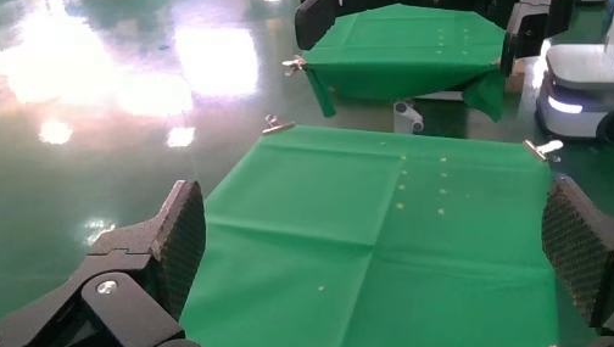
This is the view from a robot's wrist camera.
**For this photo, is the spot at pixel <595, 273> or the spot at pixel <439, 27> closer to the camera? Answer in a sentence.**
In the depth comparison of the spot at pixel <595, 273> and the spot at pixel <439, 27>, the closer one is the spot at pixel <595, 273>.

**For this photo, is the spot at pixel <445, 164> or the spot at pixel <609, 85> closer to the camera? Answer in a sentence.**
In the depth comparison of the spot at pixel <445, 164> and the spot at pixel <609, 85>, the closer one is the spot at pixel <445, 164>.

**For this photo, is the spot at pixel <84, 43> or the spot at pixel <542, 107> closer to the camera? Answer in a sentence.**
In the depth comparison of the spot at pixel <84, 43> and the spot at pixel <542, 107>, the closer one is the spot at pixel <542, 107>.

